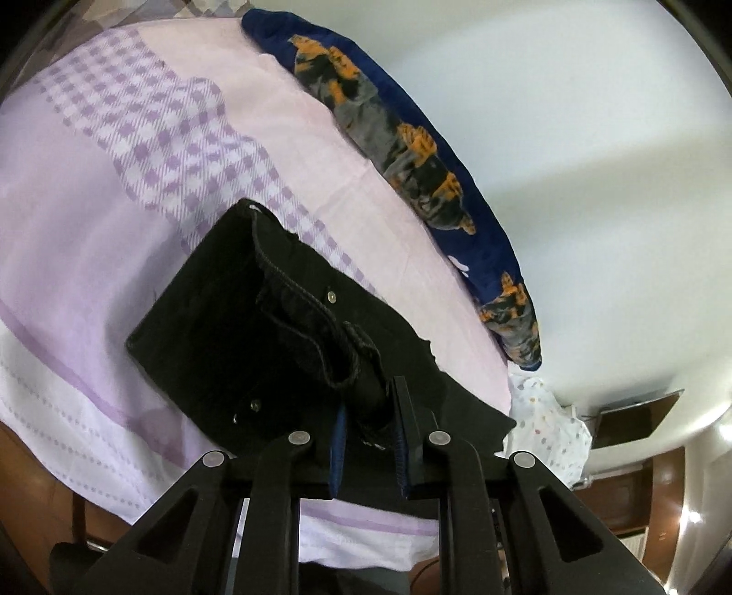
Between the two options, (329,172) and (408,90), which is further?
(408,90)

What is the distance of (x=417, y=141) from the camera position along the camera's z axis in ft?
1.25

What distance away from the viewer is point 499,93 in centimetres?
37.3

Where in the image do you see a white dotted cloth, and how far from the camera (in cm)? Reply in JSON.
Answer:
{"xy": [544, 426], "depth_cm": 100.6}

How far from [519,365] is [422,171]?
692 millimetres

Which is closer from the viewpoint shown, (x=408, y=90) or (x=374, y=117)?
(x=374, y=117)

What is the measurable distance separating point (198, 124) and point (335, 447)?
27.1 cm

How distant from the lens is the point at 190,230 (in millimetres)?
172

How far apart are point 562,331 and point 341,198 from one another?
88.1 centimetres

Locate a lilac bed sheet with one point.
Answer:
(68, 206)

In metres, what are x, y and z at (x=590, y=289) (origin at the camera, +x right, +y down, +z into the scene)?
(0.664, -0.060, 0.645)

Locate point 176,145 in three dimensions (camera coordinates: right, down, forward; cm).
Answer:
(-15.7, -13.5, 16.3)

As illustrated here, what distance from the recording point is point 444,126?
0.46m

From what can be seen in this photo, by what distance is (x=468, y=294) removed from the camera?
63.2 cm

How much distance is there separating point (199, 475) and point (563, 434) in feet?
4.98

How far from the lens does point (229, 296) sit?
0.18 meters

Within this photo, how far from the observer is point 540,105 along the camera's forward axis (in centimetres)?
35.9

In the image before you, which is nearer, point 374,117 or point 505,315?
point 374,117

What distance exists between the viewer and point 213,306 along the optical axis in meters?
0.17
